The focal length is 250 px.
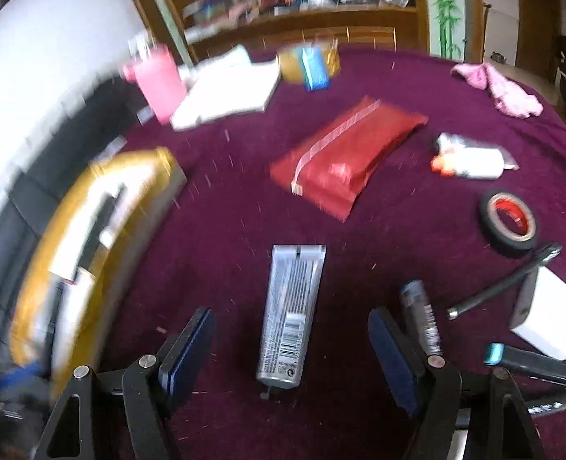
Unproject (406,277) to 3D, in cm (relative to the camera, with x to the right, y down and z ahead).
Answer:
(8.4, 3.1, 15.3)

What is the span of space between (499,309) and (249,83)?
0.469m

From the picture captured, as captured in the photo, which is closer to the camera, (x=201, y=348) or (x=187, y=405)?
(x=201, y=348)

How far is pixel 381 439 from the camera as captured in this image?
97 millimetres

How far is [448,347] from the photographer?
11.7 centimetres

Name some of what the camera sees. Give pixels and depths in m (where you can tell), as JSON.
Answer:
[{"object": "white charger block", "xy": [552, 321]}, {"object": "red packet", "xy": [341, 154], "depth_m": 0.206}, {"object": "silver tube", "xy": [291, 317], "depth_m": 0.150}]

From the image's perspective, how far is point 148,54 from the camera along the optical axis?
312 millimetres

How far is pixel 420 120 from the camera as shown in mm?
231

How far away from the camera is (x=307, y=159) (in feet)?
0.691

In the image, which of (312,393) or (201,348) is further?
(312,393)

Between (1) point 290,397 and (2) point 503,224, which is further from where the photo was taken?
(2) point 503,224

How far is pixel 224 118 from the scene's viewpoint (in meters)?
0.353

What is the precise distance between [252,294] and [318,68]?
1.122 feet

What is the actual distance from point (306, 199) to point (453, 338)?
0.159 meters

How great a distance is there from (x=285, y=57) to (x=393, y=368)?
0.451 m

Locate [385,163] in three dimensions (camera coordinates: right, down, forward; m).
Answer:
(0.097, -0.065, 0.220)

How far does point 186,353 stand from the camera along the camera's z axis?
77 mm

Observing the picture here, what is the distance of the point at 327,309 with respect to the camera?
0.155 m
